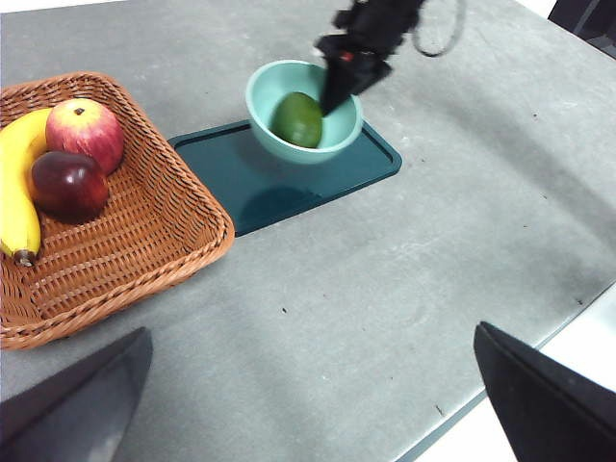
In this picture, how far from the camera is the banana @ 16,202? Answer in a sentence.
The distance from the camera to the banana @ 16,202 comes out to 37.6 centimeters.

The bowl @ 267,84: more than 40 centimeters from the lens or not?
Yes.

the depth at pixel 228,317? Answer in a sentence.
The depth of pixel 228,317 is 39.5 centimeters.

Find the distance between the avocado @ 297,118 and the camera. Answer in a sentence.
The avocado @ 297,118 lies at roughly 47.7 centimeters from the camera.

For the tray @ 265,184 and pixel 445,142, which is farther from the camera? Answer in a sentence.
Comparing how far the tray @ 265,184 and pixel 445,142 are from the camera, the farther is pixel 445,142.

How far away from the viewer does pixel 206,97 sit? Answer in a sentence.
The range from the camera to pixel 206,97 is 59.6 centimeters.

Pixel 427,306 is it farther from camera than pixel 95,291?
Yes.

